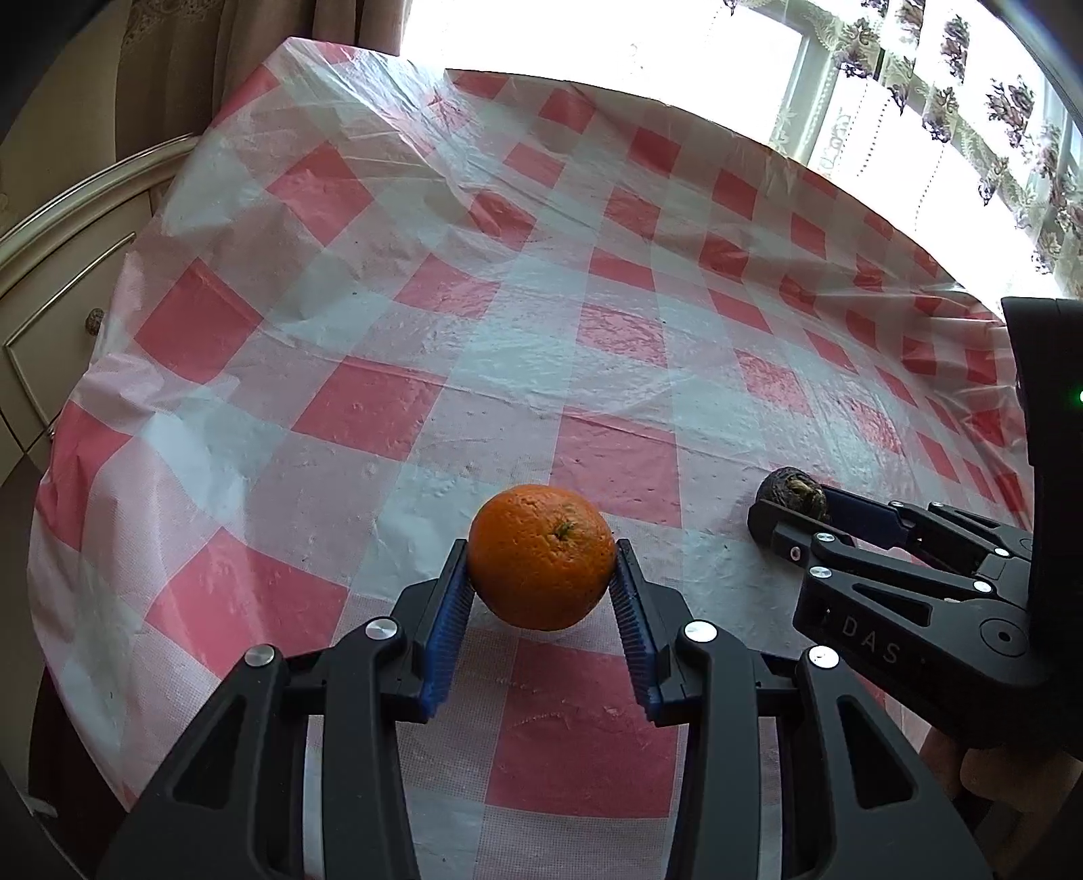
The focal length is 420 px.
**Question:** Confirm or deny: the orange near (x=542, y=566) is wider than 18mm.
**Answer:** Yes

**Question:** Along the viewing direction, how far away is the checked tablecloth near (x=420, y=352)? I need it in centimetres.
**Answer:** The depth is 20.5cm.

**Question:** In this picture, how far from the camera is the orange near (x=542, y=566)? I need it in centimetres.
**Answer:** About 9.7cm.

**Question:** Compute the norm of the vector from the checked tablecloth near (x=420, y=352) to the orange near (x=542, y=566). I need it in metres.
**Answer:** Roughly 0.147m.

